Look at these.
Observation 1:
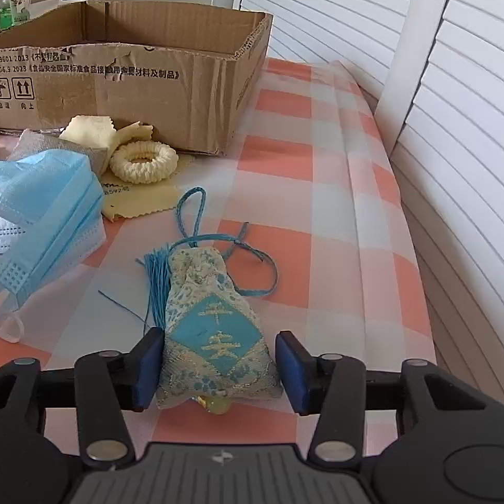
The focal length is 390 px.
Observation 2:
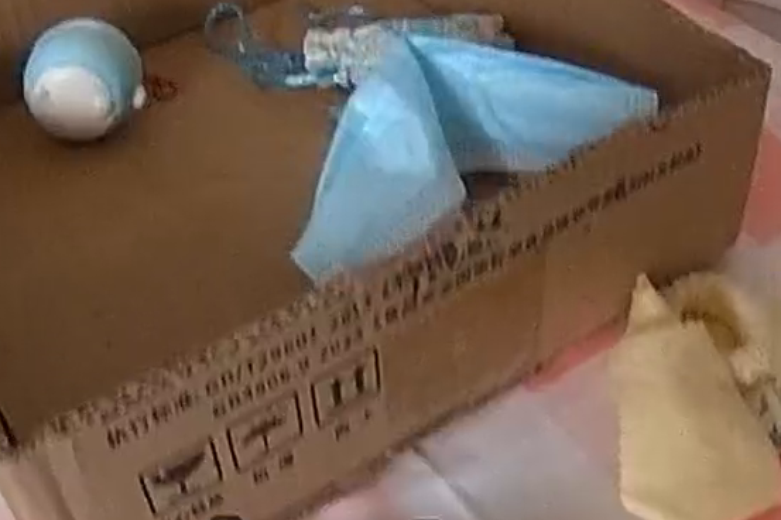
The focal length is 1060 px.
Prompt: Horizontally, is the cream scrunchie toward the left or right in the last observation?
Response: Right

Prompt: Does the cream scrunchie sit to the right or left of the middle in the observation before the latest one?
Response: Left

